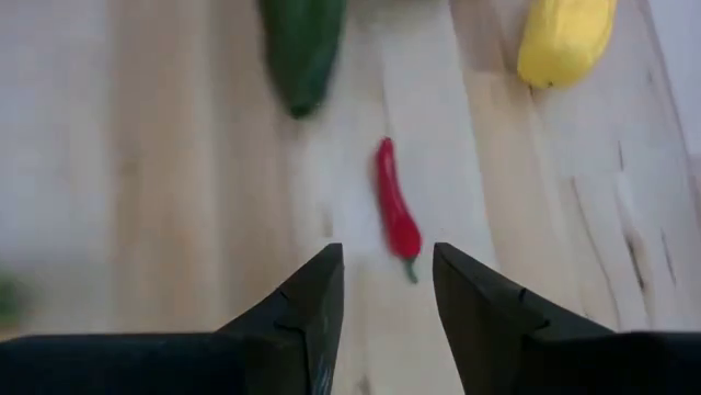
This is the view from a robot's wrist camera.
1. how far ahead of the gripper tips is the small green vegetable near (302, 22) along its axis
8.2 cm
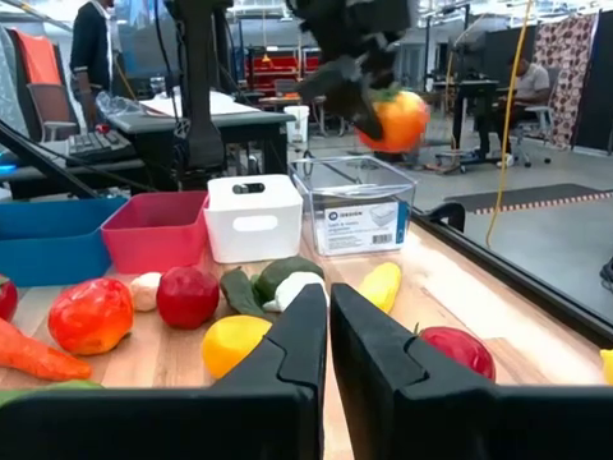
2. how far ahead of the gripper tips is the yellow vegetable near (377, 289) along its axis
28.7 cm
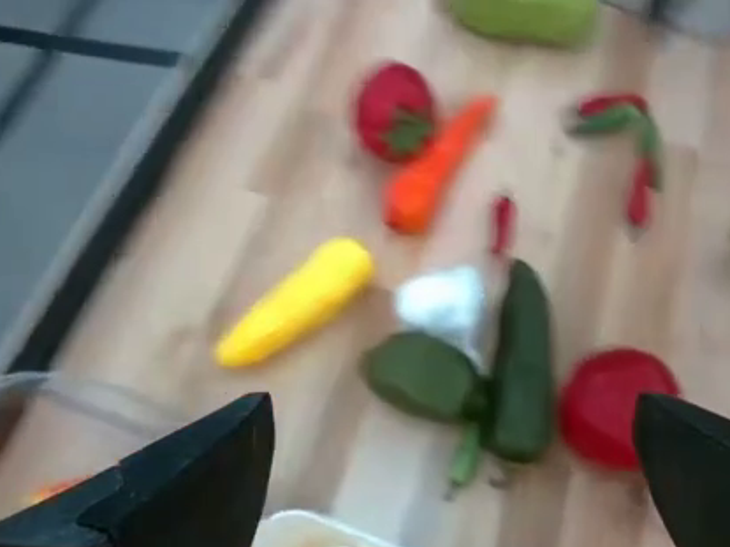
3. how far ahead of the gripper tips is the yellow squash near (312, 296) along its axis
25.3 cm
